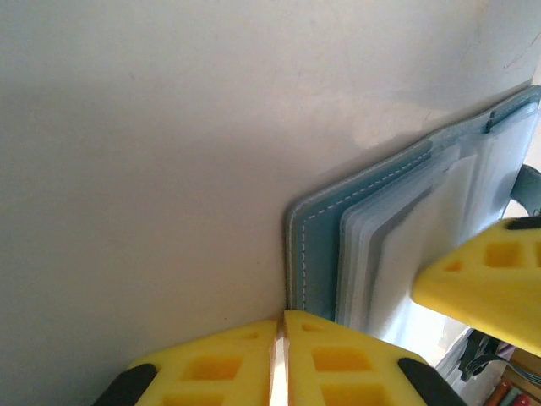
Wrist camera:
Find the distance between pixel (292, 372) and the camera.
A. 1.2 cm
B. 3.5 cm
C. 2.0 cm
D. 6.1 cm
D
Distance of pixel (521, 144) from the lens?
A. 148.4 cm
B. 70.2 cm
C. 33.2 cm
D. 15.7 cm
D
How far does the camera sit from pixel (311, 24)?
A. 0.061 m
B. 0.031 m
A
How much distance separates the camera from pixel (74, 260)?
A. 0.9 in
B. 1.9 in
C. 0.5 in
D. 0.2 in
B
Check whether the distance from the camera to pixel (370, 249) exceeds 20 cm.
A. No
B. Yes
A
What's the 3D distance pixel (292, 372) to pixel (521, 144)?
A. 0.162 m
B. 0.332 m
A
